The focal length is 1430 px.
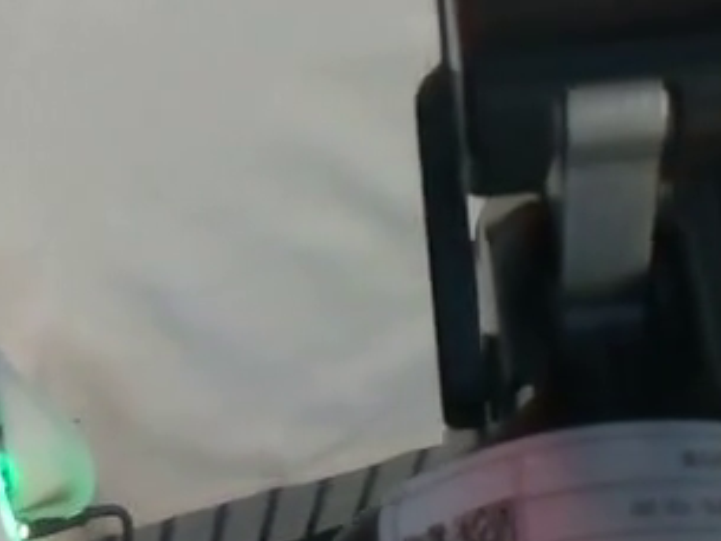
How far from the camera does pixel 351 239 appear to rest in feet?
2.605

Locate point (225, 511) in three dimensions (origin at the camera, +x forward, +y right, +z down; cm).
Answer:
(98.9, -9.2, 16.5)

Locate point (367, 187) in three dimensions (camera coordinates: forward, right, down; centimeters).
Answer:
(76.4, 0.4, -4.4)

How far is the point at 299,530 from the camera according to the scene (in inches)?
42.05

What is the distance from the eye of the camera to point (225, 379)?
0.848 meters

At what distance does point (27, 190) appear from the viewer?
0.651 m

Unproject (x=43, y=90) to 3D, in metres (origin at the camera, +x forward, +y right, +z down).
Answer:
(0.608, -0.135, -0.076)

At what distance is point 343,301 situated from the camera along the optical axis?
0.839 meters

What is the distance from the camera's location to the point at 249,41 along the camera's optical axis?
2.096 ft

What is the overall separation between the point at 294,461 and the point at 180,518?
0.086 metres

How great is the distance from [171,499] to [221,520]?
3.03 inches

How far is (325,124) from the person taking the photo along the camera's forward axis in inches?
27.83

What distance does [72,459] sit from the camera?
750mm

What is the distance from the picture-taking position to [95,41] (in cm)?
59.9
